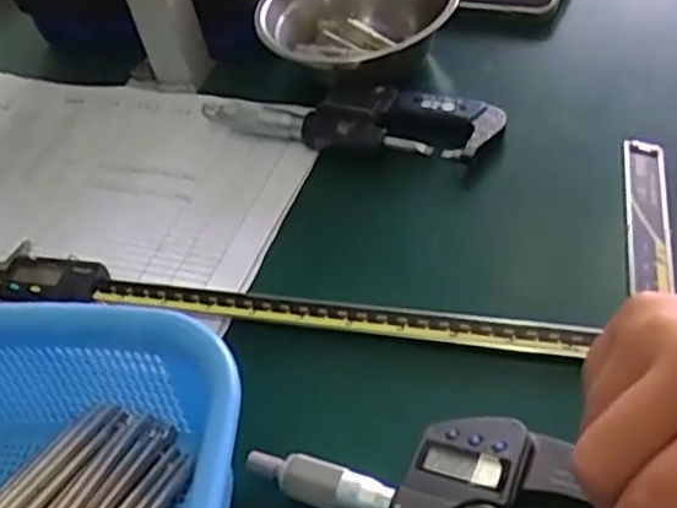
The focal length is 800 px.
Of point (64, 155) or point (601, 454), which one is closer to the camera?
point (601, 454)

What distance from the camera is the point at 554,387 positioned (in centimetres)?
35.1

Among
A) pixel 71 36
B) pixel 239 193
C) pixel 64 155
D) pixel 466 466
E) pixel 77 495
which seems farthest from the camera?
pixel 71 36

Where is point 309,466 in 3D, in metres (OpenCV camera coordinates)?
(-0.012, 0.088, 0.328)

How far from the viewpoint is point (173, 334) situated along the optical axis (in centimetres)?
31.8

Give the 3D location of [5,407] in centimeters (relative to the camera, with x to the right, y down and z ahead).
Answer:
(-15.9, 7.3, 37.4)

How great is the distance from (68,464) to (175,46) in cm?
28.6

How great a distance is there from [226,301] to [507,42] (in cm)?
27.1

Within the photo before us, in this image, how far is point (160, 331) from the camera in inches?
12.60

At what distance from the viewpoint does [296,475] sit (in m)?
0.33

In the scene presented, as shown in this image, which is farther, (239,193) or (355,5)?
(355,5)

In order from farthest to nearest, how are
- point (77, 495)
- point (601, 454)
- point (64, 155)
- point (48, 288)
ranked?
1. point (64, 155)
2. point (48, 288)
3. point (77, 495)
4. point (601, 454)

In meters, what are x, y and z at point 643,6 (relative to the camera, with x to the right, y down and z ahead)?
(0.202, -0.164, 0.535)

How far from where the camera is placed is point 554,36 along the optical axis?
518 mm

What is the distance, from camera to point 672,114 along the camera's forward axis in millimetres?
474

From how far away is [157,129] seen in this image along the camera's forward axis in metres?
0.52

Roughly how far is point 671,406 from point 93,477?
24.4 cm

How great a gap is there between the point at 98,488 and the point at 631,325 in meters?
0.23

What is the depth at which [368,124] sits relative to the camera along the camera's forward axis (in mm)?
464

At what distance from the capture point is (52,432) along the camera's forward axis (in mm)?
374

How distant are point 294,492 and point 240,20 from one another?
325 mm

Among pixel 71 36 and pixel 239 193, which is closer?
pixel 239 193

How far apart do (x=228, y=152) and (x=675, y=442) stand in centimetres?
34.4
